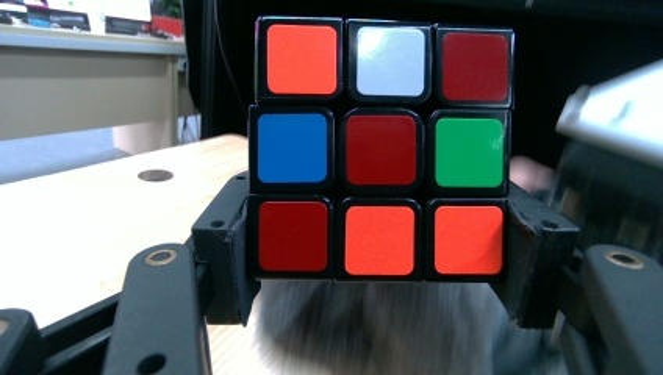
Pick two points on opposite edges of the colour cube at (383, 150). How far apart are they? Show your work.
Actual size: about 6.3 cm
Endpoints: (251, 146), (508, 155)
Apparent size = sqrt((508 - 251)^2 + (155 - 146)^2) = 257 px
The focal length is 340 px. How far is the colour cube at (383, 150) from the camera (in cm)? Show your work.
Depth = focal length * actual size / apparent size = 340 * 6.3 / 257 = 8.3 cm
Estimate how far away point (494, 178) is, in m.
0.08
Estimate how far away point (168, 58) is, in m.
1.62
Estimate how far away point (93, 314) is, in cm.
6.6
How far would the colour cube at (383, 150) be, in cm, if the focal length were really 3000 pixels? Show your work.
Depth = focal length * actual size / apparent size = 3000 * 6.3 / 257 = 73.5 cm
